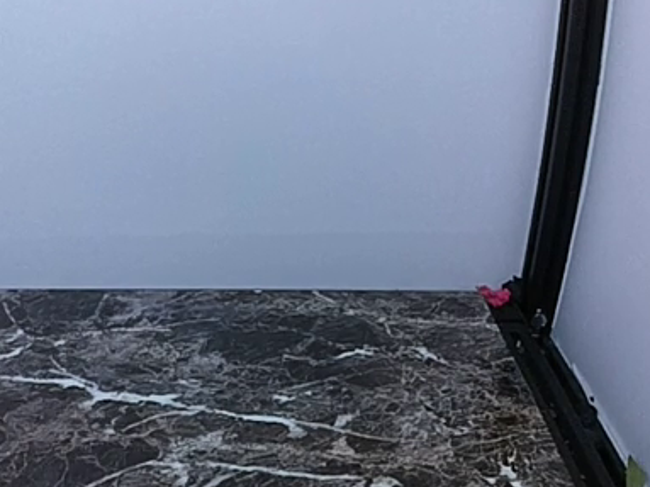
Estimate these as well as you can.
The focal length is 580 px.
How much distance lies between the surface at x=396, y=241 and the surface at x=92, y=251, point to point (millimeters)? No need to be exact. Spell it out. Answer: two hundred seventy-three millimetres
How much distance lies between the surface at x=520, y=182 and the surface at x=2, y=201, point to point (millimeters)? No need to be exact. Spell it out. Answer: four hundred sixty-four millimetres
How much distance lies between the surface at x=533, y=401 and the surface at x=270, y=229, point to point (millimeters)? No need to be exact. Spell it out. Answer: two hundred sixty-one millimetres
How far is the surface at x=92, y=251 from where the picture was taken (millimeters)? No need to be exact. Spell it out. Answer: five hundred millimetres
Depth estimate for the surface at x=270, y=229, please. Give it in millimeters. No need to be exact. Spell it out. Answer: four hundred ninety-eight millimetres
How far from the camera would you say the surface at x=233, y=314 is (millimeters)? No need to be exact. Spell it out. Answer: four hundred forty-four millimetres
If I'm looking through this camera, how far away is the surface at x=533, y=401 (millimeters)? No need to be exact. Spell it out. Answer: three hundred forty-seven millimetres
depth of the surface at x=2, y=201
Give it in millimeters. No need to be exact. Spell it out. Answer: four hundred seventy-nine millimetres
